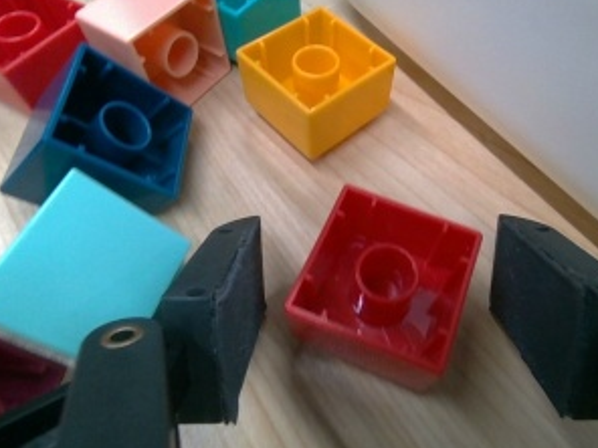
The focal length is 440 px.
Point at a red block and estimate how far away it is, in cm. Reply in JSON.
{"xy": [384, 281], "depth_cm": 10.0}
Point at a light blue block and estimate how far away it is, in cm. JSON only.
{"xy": [73, 263], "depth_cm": 8.4}
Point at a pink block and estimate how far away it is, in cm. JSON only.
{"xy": [160, 29], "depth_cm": 12.1}
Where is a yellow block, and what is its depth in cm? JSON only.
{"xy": [316, 77], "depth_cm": 11.7}
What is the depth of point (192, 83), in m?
0.14
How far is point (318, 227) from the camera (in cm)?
11.8
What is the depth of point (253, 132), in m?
0.14
